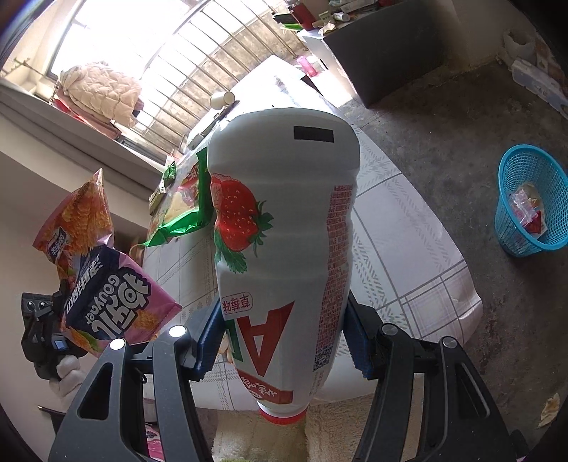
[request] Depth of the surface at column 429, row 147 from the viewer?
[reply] Roughly 604 mm.
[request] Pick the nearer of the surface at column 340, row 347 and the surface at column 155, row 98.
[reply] The surface at column 340, row 347.
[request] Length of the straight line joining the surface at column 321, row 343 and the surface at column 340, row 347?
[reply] Roughly 81 mm.
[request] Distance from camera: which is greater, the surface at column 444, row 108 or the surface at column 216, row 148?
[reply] The surface at column 444, row 108.
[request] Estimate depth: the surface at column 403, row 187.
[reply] Roughly 165 mm.
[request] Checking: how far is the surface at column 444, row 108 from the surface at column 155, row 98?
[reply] Roughly 2376 mm.
